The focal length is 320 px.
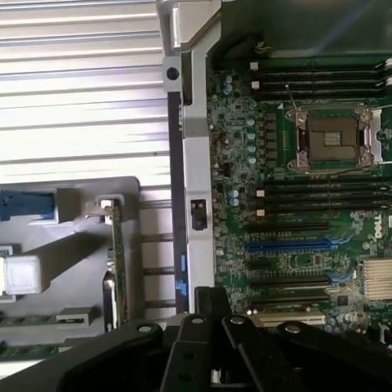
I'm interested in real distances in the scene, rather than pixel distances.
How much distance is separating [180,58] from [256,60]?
0.529 ft

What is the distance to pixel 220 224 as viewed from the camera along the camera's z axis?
1.176ft

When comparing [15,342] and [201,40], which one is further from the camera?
[15,342]

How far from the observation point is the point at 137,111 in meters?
0.38

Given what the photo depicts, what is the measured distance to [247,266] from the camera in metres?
0.36

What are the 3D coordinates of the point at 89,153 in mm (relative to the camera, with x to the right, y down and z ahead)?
(-126, -50, 376)

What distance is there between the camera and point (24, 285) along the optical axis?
22.9 cm

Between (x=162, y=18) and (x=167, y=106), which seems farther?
(x=167, y=106)

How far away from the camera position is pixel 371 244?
0.36m

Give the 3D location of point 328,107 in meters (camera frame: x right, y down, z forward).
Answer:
(0.147, -0.097, 0.360)

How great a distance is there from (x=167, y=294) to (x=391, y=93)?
13.40 inches

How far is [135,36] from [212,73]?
4.13 inches

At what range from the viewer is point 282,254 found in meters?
0.36

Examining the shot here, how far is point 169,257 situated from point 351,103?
27.0 centimetres

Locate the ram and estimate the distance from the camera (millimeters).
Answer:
[32,318], 357 millimeters

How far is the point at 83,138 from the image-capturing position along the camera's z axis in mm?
375

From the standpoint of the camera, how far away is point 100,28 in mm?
374

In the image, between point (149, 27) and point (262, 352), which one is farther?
point (149, 27)
